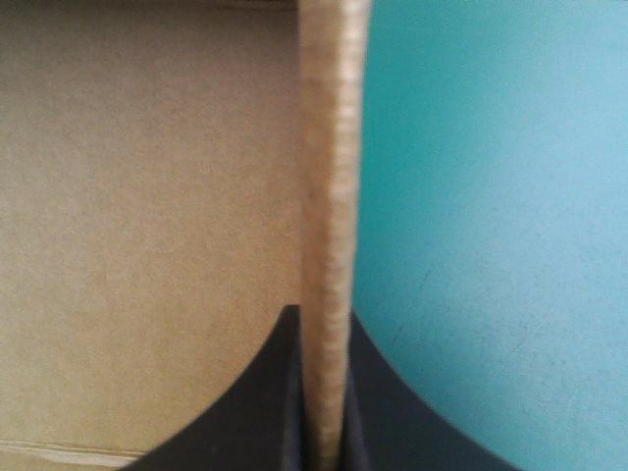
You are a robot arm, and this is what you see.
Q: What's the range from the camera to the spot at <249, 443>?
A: I'd estimate 6.5 centimetres.
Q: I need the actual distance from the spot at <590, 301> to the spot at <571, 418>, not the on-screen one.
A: The distance is about 8.1 centimetres.
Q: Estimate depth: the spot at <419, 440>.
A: I'd estimate 6.7 centimetres.
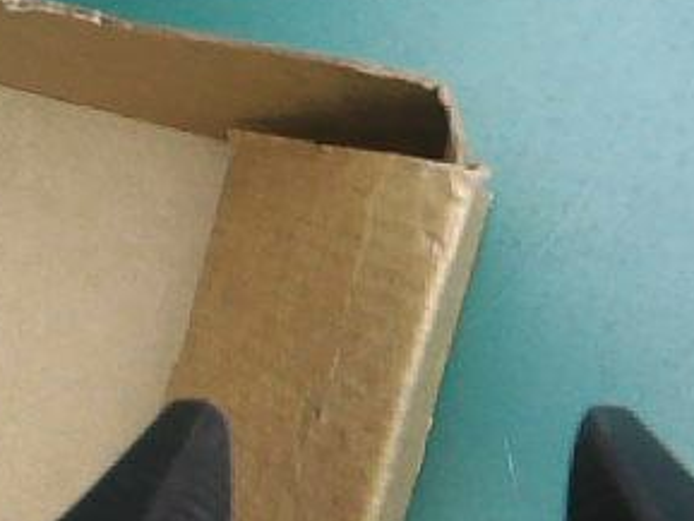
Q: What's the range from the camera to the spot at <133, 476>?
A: I'd estimate 10.3 centimetres.
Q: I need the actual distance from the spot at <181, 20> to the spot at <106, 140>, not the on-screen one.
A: The distance is about 3.9 centimetres.
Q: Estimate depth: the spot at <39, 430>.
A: I'd estimate 32.0 centimetres.
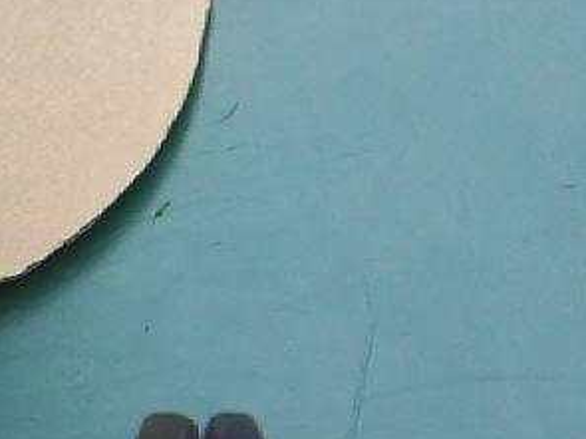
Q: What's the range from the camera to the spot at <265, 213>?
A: I'd estimate 24.9 centimetres.
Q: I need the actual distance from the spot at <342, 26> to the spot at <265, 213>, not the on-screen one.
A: The distance is about 6.0 centimetres.
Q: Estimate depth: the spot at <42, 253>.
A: I'd estimate 24.1 centimetres.
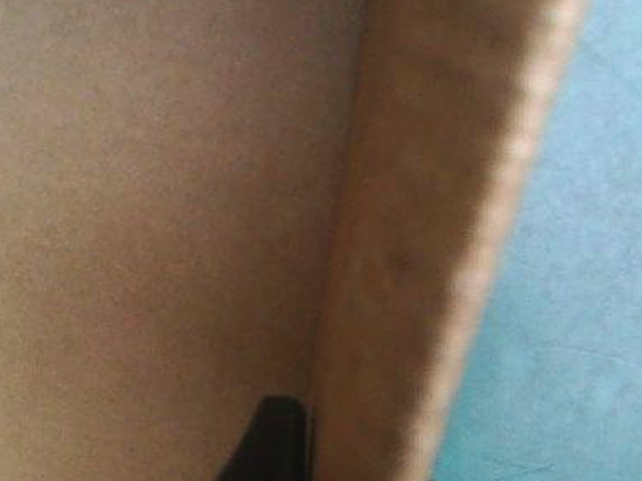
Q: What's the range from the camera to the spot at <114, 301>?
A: I'd estimate 18.7 centimetres.
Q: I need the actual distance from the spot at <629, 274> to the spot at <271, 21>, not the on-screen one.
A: The distance is about 9.9 centimetres.
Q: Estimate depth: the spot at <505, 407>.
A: I'd estimate 19.4 centimetres.
